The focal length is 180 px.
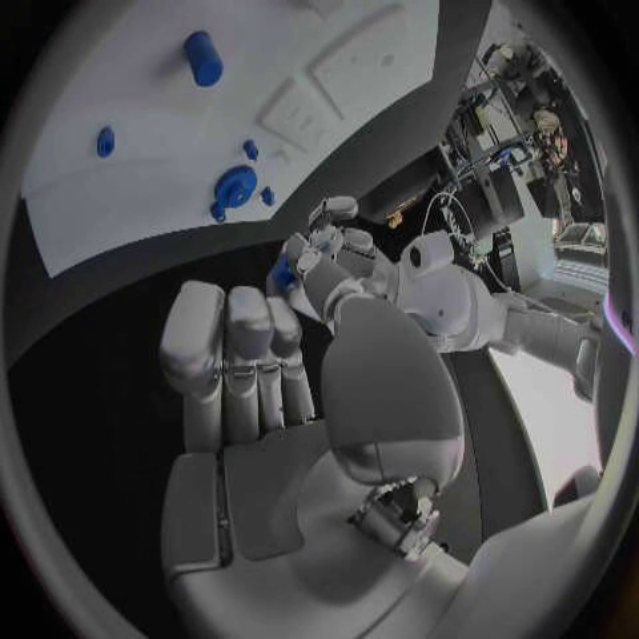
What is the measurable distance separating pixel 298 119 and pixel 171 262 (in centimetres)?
27.6

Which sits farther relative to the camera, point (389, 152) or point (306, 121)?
point (389, 152)

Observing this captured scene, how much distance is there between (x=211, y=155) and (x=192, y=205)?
0.224 feet

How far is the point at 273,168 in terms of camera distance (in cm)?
21.9

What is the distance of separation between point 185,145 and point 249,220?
0.687ft

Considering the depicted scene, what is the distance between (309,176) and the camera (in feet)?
1.004

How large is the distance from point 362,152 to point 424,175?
3.209ft

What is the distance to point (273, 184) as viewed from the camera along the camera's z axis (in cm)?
25.5

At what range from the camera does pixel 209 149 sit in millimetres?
130

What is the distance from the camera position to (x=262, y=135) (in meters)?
0.154

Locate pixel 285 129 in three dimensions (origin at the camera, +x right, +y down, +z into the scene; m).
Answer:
(-0.032, -0.170, 0.157)

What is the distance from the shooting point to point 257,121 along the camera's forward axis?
0.134m

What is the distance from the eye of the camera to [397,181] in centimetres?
100.7

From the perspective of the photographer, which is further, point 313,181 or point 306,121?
point 313,181

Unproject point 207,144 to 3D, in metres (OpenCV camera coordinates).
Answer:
(-0.103, -0.134, 0.122)

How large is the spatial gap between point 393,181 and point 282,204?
105.4cm

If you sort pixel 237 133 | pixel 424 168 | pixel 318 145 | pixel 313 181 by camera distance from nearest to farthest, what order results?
pixel 237 133, pixel 318 145, pixel 313 181, pixel 424 168

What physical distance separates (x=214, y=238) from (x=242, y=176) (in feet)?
0.511

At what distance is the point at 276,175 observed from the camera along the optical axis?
0.777ft

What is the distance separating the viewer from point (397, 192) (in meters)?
1.046

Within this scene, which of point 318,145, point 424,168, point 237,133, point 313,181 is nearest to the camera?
point 237,133

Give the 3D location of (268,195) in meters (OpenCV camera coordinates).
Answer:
(-0.072, -0.156, 0.251)

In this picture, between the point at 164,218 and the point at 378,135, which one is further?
the point at 378,135
